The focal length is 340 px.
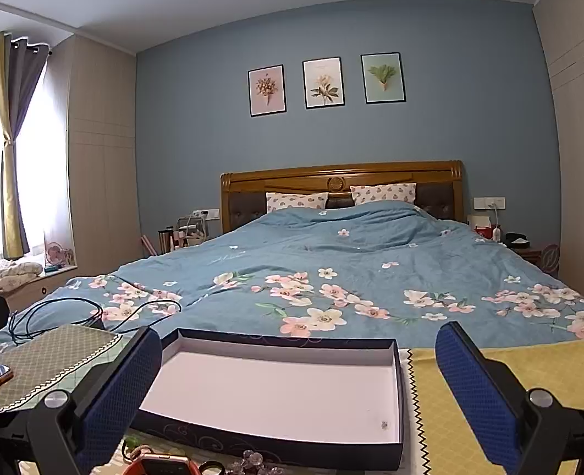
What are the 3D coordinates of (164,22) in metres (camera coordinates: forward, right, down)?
(2.280, -1.080, -1.807)

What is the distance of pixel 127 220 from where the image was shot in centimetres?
280.2

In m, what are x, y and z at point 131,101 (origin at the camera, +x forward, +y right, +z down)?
(2.766, -1.532, -1.286)

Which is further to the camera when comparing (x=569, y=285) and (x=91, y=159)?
(x=91, y=159)

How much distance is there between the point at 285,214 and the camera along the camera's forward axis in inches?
86.10

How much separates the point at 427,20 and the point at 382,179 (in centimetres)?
135.5

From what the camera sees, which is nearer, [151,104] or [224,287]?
[224,287]

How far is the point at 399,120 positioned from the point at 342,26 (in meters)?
0.888

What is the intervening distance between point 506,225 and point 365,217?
115.3cm

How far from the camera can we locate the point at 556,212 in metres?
2.005

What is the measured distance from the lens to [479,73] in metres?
2.026

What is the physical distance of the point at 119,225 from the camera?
270.6cm

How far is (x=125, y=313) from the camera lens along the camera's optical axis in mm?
875

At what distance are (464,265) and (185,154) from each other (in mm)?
2407

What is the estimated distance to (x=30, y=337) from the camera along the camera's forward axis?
0.711m

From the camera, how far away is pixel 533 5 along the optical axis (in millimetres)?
1740

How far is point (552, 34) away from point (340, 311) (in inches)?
103.43

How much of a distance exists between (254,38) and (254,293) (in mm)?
2430

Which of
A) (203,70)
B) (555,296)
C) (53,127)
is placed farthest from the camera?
(203,70)

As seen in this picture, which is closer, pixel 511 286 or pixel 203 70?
pixel 511 286

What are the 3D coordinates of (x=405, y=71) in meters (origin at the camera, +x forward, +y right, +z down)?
(2.184, 0.836, -1.228)

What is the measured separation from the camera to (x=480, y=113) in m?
2.075

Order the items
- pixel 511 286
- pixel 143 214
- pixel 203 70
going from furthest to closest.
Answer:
1. pixel 143 214
2. pixel 203 70
3. pixel 511 286
